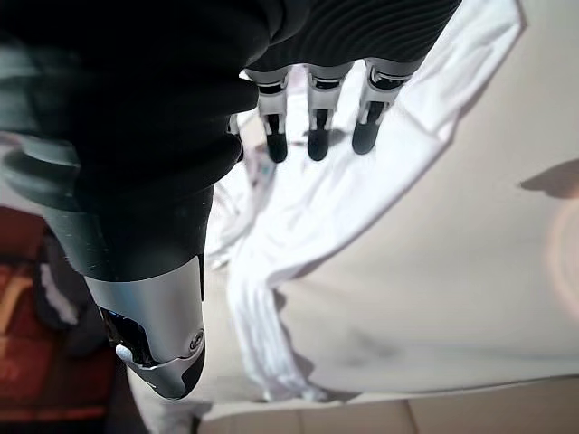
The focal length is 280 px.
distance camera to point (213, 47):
2.0 inches
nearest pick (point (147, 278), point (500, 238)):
Point (147, 278)
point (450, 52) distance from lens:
11.2 inches
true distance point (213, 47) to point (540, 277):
11.8 inches
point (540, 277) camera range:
9.3 inches
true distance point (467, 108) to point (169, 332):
12.2 inches
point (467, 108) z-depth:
10.5 inches
